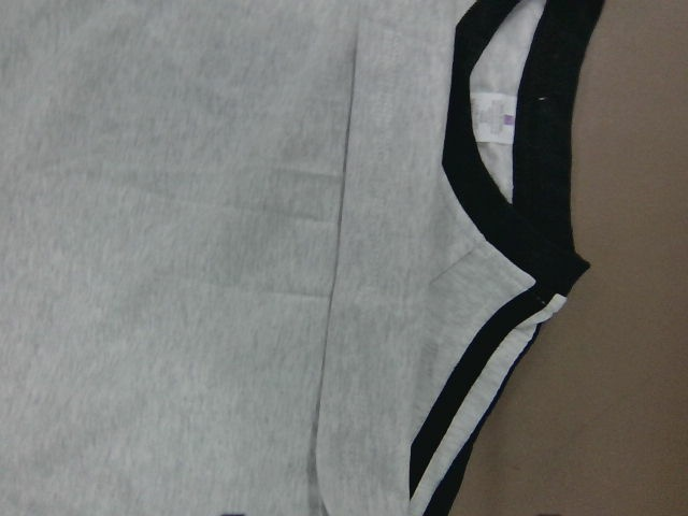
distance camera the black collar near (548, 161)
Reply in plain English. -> The camera is 0.247 m from the black collar near (548, 161).
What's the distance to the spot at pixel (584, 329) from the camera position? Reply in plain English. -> Close to 0.240 m.
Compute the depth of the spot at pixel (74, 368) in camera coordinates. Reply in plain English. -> 0.258 m or so.
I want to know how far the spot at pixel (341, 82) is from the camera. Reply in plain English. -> Its depth is about 0.261 m.
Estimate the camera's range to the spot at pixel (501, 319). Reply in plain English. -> 0.241 m or so.
